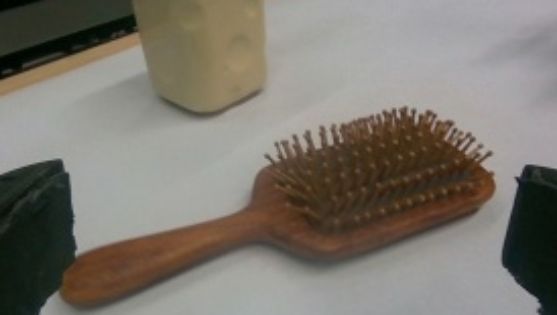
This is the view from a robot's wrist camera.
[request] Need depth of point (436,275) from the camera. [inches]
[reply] 8.9 inches
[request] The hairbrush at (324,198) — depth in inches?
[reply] 9.3 inches
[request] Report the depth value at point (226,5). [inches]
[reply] 12.6 inches
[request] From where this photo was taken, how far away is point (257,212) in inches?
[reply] 9.4 inches
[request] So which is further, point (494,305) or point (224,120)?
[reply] point (224,120)
